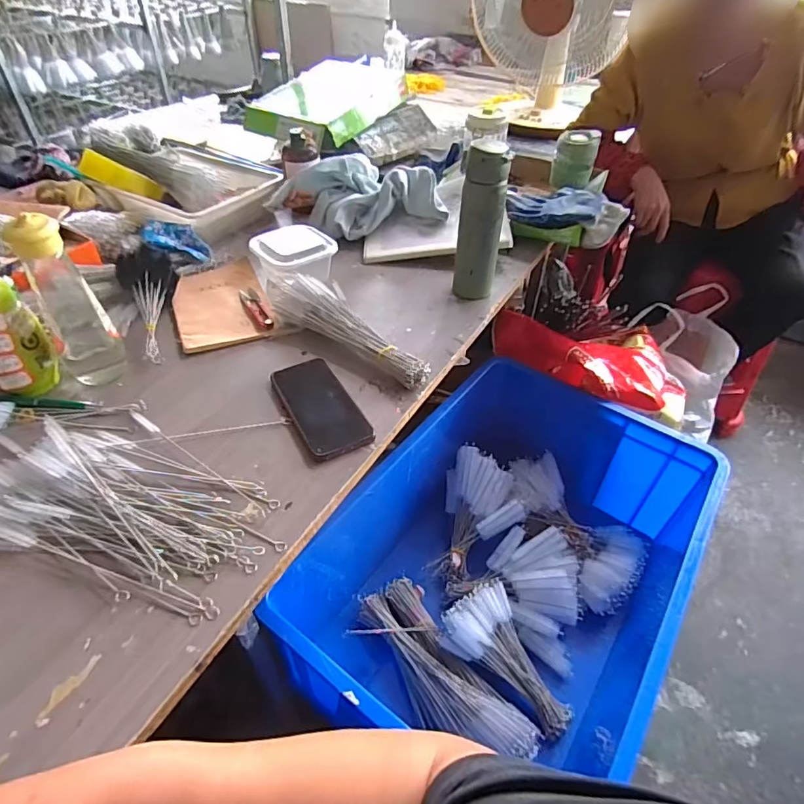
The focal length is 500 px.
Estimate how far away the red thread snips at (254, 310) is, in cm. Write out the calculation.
Opposite edges: (243, 290), (268, 330)
True size parallel to the image plane ≈ 7.3 cm
Size in pixels = √((268 - 243)² + (330 - 290)²) = 47 px
Depth = focal length × true size / size in pixels = 500 × 7.3 / 47 = 77.7 cm
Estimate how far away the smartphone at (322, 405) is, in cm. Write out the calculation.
Opposite edges: (296, 364), (347, 454)
True size parallel to the image plane ≈ 12.6 cm
Size in pixels = √((347 - 296)² + (454 - 364)²) = 103 px
Depth = focal length × true size / size in pixels = 500 × 12.6 / 103 = 61.2 cm
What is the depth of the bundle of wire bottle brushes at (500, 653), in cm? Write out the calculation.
Opposite edges: (473, 588), (554, 740)
True size parallel to the image plane ≈ 25.1 cm
Size in pixels = √((554 - 473)² + (740 - 588)²) = 172 px
Depth = focal length × true size / size in pixels = 500 × 25.1 / 172 = 73.0 cm
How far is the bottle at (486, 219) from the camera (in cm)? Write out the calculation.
Opposite edges: (491, 139), (472, 300)
True size parallel to the image plane ≈ 24.8 cm
Size in pixels = √((491 - 472)² + (300 - 139)²) = 162 px
Depth = focal length × true size / size in pixels = 500 × 24.8 / 162 = 76.5 cm
